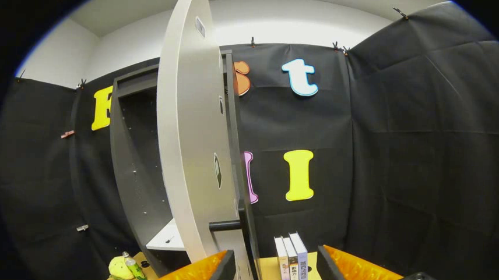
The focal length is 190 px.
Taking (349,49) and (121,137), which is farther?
(349,49)

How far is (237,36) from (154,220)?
1.19 m

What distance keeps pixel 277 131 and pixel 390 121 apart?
56.4cm

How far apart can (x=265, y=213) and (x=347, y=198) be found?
1.584 ft

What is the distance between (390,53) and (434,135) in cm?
49.0

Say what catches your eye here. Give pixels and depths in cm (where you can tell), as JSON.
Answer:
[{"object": "dark bar handle", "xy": [245, 244]}, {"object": "tall dark shoe cabinet", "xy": [140, 156], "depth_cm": 60.4}, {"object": "single pale shelf", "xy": [168, 239], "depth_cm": 51.7}, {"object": "small bottle", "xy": [134, 267], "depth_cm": 52.7}]

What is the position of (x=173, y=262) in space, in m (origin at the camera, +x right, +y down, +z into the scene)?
(-0.331, 0.539, 0.568)

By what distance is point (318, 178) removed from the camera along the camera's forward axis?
37.33 inches

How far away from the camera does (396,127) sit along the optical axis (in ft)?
2.16

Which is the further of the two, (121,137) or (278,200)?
(278,200)

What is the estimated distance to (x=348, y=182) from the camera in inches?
36.58

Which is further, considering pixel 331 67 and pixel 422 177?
pixel 331 67

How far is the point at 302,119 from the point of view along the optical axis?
975mm

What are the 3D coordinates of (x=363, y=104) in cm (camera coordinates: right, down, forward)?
(59.2, -24.3, 87.7)

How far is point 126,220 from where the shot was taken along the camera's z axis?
0.84 metres

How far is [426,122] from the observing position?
1.624ft

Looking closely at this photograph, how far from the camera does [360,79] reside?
88.5 centimetres

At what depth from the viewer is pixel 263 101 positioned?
0.99 meters
